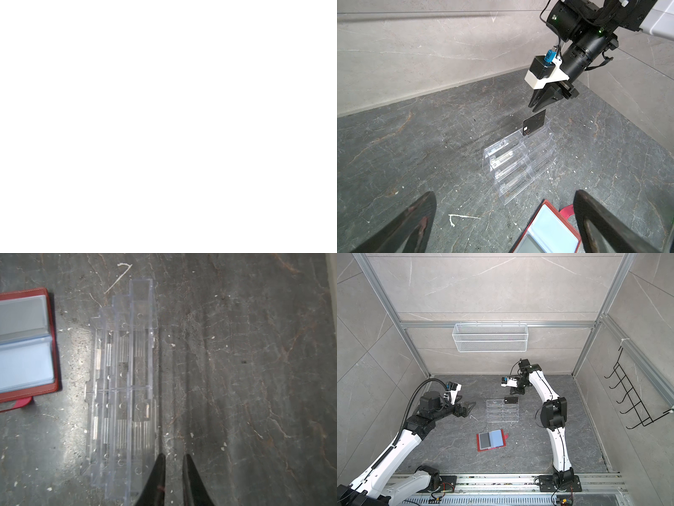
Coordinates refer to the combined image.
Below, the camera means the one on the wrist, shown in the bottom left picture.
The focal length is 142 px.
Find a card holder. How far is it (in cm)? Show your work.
Position in the image: (51, 345)
Edge pixels: (17, 291), (20, 406)
Apparent size = √((20 − 17)² + (406 − 291)²) = 115 px
True size ≈ 17.0 cm
Distance from the camera = focal length × true size ÷ apparent size = 142 × 17.0 ÷ 115 = 21.0 cm
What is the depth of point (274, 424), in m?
0.230
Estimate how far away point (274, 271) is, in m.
0.263
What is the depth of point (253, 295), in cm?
25.5
